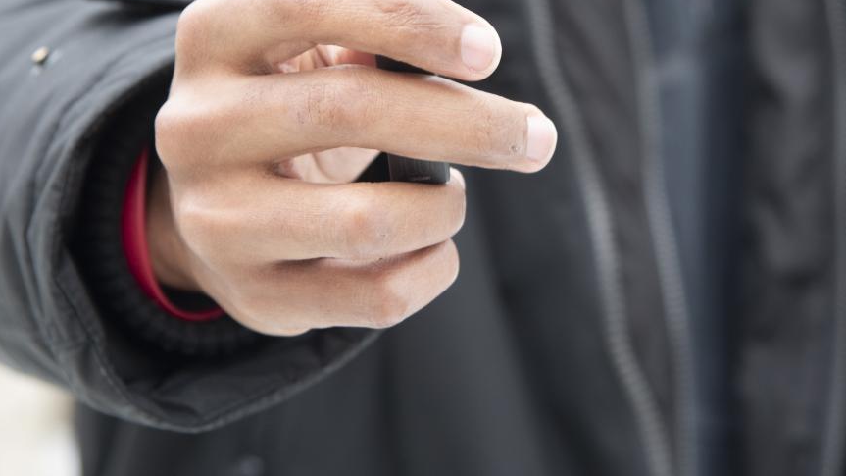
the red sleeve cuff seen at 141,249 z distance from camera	16.9 inches
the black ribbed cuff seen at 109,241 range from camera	16.7 inches
